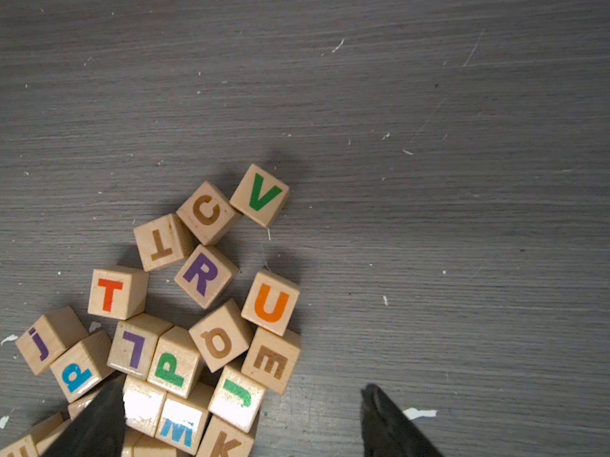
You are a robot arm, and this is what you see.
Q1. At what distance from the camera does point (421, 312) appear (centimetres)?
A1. Estimated at 23.2 cm.

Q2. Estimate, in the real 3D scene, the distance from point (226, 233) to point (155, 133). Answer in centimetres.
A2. About 9.5 cm.

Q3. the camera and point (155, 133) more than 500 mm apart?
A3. no

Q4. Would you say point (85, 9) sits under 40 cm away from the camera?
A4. yes

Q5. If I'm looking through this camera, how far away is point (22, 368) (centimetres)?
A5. It's about 23.4 cm away.

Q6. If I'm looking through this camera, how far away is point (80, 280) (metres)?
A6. The camera is 0.234 m from point (80, 280).

